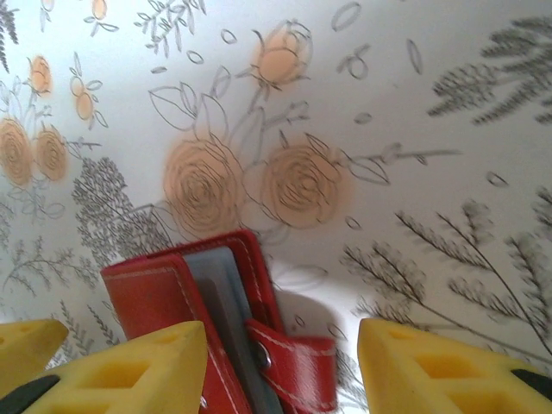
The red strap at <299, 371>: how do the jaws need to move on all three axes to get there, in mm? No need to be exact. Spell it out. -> Right five millimetres, down eighteen millimetres, forward three millimetres
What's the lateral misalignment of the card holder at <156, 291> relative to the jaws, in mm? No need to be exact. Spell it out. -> Left forty-one millimetres
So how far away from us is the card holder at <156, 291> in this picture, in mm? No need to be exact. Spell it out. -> One hundred ten millimetres
